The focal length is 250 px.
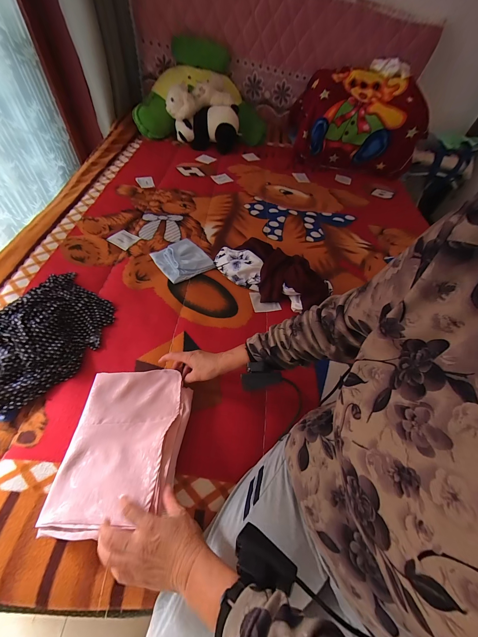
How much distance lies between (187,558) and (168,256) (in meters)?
0.67

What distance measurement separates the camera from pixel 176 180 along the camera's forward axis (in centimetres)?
107.5

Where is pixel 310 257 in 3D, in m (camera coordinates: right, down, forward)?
(0.249, -0.212, 0.855)

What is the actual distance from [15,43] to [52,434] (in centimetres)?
128.8

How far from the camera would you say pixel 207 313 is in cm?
65.8

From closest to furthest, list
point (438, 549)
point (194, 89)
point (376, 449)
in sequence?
point (438, 549), point (376, 449), point (194, 89)

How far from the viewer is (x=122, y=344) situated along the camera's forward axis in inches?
23.32

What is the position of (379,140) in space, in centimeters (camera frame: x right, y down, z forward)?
(65.8, -83.4, 115.3)

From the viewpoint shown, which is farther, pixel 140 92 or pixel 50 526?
pixel 140 92

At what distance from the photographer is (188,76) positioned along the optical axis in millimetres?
1104

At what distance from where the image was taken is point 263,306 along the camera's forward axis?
70.2 centimetres

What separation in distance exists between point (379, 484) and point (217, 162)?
1.29 meters

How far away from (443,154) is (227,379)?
1.77 m

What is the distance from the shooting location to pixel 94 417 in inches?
17.60

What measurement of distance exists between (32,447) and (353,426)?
0.54 m

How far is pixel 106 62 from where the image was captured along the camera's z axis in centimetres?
105.7

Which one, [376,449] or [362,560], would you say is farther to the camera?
[362,560]

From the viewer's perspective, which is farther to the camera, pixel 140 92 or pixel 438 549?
pixel 140 92

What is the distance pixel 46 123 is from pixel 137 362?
1160 millimetres

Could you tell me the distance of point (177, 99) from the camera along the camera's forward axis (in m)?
1.05

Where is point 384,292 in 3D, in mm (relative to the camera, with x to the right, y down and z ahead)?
(153, -27, 259)

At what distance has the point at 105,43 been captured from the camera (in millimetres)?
1019

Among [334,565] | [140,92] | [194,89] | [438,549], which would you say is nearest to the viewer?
[438,549]
